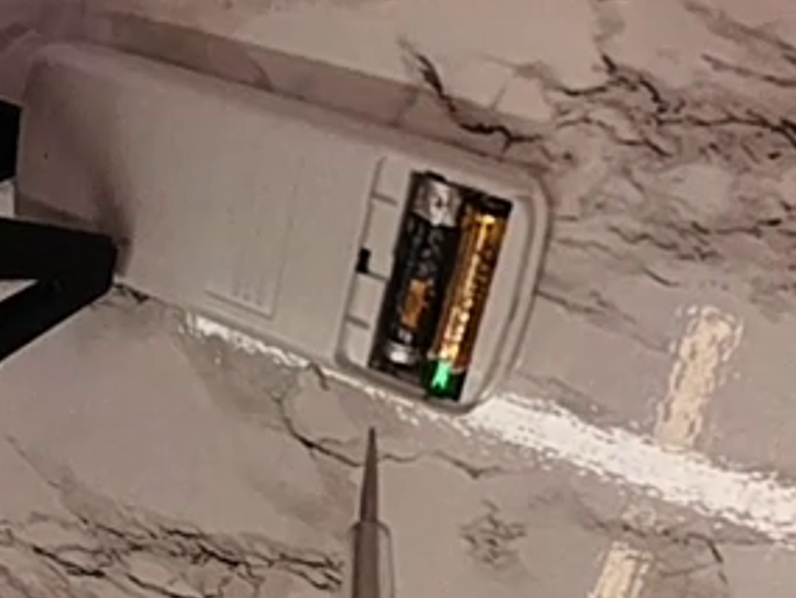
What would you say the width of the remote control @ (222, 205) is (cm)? About 5.2 cm.
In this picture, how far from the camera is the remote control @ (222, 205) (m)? About 0.212 m.
